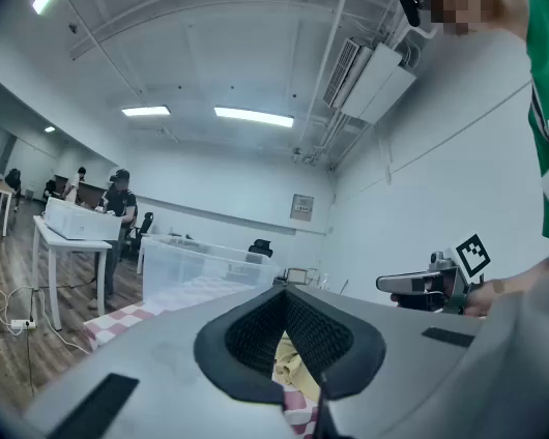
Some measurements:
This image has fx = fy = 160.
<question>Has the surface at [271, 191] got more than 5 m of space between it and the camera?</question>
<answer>no</answer>
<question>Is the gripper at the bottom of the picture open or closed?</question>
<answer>The gripper looks open, with a gap between its two dark fingers.</answer>
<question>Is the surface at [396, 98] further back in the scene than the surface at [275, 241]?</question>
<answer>no</answer>
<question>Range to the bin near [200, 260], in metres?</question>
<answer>The camera is separated from the bin near [200, 260] by 0.61 m.</answer>
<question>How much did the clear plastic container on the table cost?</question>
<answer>Can't tell from the photo.</answer>
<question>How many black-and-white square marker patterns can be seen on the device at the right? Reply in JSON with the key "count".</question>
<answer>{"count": 1}</answer>
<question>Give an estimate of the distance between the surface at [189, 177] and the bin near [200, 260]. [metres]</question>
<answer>The real-world distance between the surface at [189, 177] and the bin near [200, 260] is approximately 3.45 m.</answer>
